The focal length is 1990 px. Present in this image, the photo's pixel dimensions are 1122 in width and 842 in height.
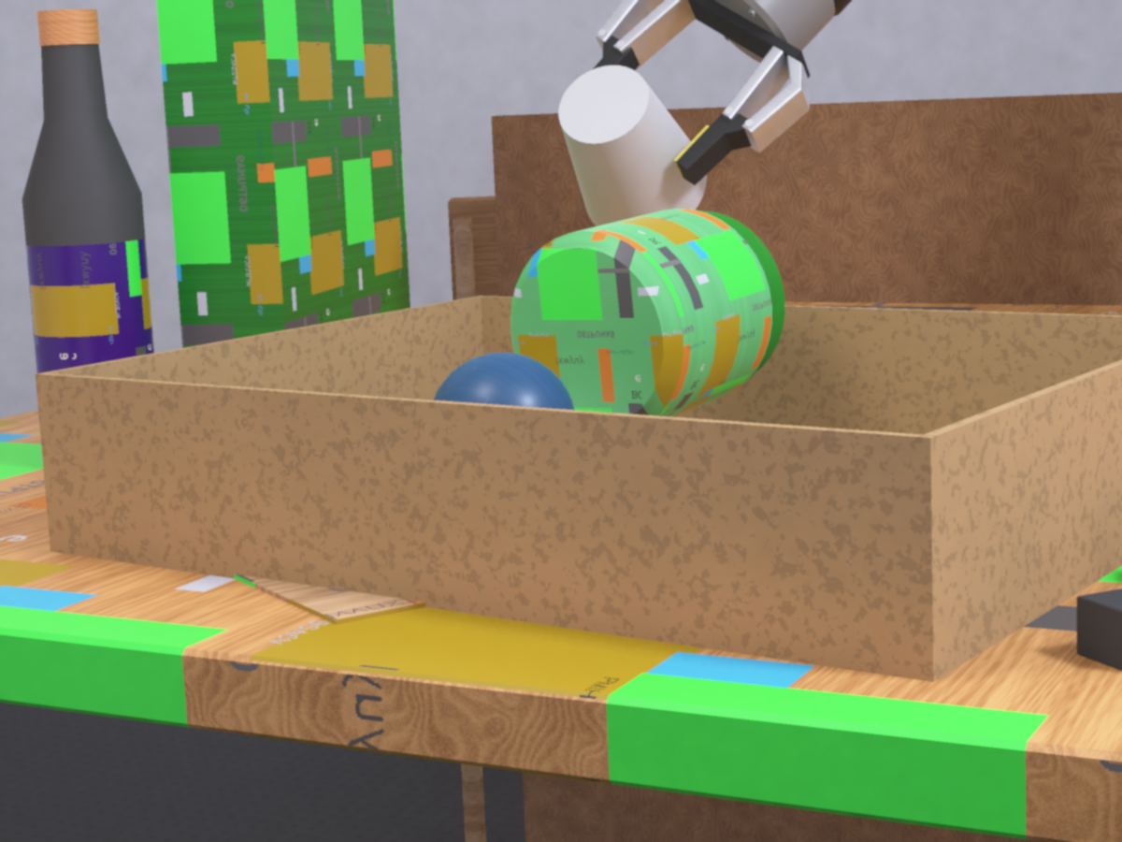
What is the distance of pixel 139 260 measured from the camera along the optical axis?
101.5 cm

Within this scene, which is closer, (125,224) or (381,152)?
(125,224)

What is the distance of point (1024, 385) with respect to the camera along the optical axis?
0.89 meters

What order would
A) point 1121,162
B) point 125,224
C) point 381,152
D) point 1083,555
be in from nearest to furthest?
1. point 1083,555
2. point 125,224
3. point 381,152
4. point 1121,162

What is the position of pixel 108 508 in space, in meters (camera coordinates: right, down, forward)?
(-0.183, 0.035, 0.806)

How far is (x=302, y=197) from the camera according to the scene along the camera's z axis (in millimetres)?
1056

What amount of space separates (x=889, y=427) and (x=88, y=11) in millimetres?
447

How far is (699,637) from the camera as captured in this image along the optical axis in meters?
0.65

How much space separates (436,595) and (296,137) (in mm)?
409

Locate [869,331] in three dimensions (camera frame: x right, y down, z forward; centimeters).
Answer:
(14.3, -4.2, 92.5)

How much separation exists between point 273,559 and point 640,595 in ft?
0.55

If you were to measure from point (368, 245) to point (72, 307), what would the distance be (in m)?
0.21

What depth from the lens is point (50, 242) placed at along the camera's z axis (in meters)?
0.99

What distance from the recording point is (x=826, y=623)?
2.033 feet

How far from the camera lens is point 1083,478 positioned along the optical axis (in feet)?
2.27

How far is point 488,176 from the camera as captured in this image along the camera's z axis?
4.16 metres

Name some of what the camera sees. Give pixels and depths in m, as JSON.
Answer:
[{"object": "jar", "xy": [651, 312], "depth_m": 0.808}]

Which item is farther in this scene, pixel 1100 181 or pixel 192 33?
pixel 1100 181
